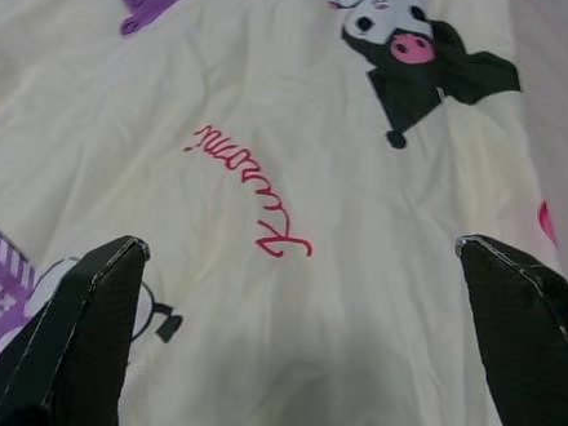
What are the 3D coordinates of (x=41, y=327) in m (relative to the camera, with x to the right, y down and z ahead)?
(-0.035, 0.017, 0.075)

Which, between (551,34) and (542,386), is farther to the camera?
(551,34)

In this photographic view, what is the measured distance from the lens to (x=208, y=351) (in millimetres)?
323

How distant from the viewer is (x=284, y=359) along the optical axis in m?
0.324

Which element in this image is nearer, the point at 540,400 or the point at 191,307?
the point at 540,400

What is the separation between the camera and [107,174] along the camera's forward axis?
385mm

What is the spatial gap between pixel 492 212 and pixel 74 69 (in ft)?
1.184

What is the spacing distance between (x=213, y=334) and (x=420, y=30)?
12.78 inches

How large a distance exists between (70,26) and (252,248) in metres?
0.293

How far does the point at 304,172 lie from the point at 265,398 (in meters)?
0.161

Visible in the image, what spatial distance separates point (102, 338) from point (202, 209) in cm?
28.8

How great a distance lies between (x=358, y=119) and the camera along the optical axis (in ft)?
1.360

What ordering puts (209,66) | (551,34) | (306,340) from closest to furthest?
(306,340) → (209,66) → (551,34)

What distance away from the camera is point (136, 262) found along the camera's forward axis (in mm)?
106

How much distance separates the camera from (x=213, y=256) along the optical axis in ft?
1.159

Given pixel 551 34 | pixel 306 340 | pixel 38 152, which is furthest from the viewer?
pixel 551 34

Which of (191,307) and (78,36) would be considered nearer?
(191,307)

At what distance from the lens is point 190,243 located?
14.09 inches

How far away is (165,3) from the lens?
493 millimetres

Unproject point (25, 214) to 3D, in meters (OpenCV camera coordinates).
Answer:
(-0.183, 0.001, 0.365)

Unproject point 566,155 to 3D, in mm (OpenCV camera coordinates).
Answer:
(237, -49, 448)

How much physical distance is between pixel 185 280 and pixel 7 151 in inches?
7.17

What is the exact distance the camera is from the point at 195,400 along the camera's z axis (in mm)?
311
